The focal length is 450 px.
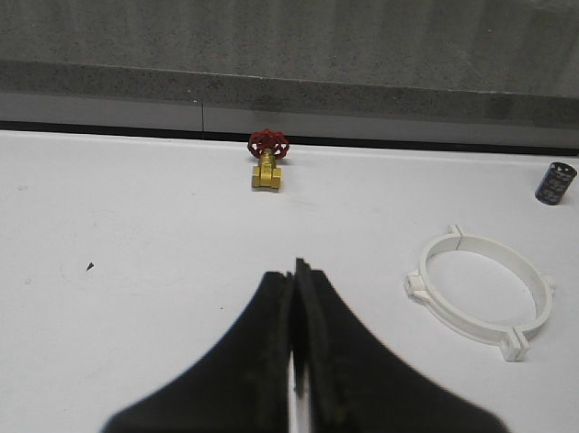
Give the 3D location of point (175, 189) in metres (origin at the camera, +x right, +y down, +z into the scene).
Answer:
(-0.133, -0.032, 0.524)

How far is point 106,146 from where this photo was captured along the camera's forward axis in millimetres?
575

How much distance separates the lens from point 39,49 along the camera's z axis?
54.7cm

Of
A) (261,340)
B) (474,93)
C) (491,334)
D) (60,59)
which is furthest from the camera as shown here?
(474,93)

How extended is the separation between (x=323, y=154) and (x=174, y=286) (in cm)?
28.4

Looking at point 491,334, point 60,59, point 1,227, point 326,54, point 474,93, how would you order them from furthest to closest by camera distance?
point 326,54, point 474,93, point 60,59, point 1,227, point 491,334

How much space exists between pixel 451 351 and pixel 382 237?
14.3cm

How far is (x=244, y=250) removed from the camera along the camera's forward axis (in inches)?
18.19

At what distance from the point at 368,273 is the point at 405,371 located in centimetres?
38.9

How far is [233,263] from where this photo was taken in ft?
1.466

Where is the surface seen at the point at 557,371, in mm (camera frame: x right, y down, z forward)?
(227, 132, 389)

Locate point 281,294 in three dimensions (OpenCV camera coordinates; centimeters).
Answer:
(-0.2, 1.8, 10.8)

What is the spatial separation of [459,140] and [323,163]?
0.667 feet

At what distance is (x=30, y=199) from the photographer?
19.24 inches

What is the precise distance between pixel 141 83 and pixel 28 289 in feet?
0.894

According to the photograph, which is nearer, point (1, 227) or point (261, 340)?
point (261, 340)

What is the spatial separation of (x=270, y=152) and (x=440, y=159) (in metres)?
0.243

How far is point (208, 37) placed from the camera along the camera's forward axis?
0.634 m

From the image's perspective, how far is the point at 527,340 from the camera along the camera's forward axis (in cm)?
41.2

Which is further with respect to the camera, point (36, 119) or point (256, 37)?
point (256, 37)

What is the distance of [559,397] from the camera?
1.218 ft

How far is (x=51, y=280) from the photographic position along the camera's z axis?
1.351ft

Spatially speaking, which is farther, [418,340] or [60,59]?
[60,59]
